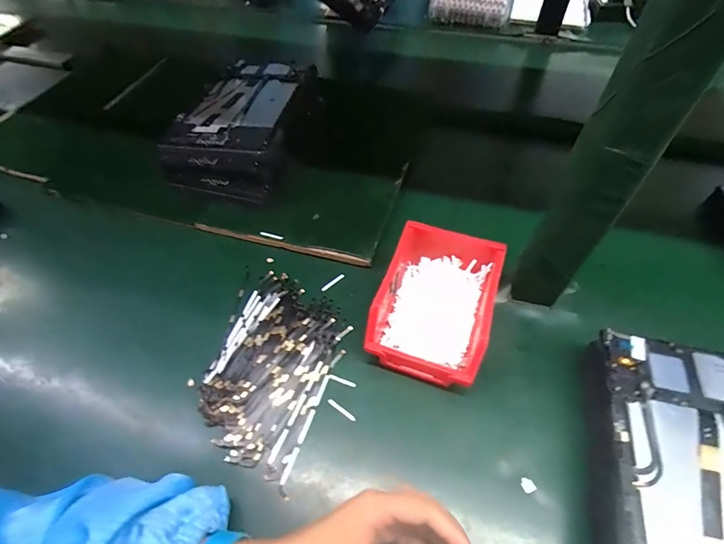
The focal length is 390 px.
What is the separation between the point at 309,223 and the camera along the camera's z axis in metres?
0.51

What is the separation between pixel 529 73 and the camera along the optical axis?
856mm

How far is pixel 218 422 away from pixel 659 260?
1.738 ft

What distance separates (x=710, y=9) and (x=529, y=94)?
0.78 metres

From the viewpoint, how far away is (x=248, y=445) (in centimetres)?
35.9

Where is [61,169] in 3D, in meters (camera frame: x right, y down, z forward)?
(-0.433, -0.147, 0.570)

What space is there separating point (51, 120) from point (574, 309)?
0.79 meters

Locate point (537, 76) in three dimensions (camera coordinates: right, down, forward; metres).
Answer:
(0.385, -0.427, 0.864)

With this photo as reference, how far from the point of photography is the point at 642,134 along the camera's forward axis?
25.3 cm

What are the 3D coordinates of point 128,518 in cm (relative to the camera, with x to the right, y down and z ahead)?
(-15.7, 16.5, 26.5)

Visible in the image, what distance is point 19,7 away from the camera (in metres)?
0.92

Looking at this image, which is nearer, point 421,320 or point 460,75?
point 421,320

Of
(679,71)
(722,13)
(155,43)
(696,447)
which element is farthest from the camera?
(155,43)

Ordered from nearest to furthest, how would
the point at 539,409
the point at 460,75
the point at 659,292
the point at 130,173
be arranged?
1. the point at 539,409
2. the point at 659,292
3. the point at 130,173
4. the point at 460,75

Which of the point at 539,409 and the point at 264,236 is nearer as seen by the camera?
the point at 539,409

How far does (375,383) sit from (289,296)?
13.8cm

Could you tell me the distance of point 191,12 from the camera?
0.90 metres

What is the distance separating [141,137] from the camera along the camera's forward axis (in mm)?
582

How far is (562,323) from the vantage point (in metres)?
0.42

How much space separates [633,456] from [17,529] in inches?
17.28

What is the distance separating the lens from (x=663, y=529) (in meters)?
0.28

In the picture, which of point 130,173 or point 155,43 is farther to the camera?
point 155,43

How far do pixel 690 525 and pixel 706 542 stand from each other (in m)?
0.01
